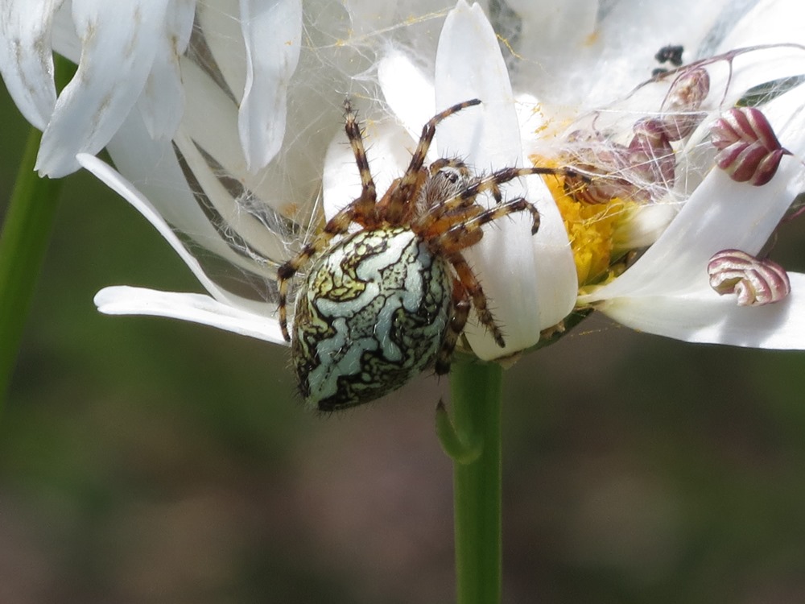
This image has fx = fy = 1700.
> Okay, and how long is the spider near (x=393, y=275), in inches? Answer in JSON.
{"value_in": 0.7}
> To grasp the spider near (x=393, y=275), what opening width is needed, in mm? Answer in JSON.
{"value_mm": 11}
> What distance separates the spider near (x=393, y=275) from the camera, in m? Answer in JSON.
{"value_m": 0.090}
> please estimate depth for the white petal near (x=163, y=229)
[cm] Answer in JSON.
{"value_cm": 8.2}
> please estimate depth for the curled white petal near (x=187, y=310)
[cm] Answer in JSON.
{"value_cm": 8.3}
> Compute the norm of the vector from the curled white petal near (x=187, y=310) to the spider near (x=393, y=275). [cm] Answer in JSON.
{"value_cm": 1.2}
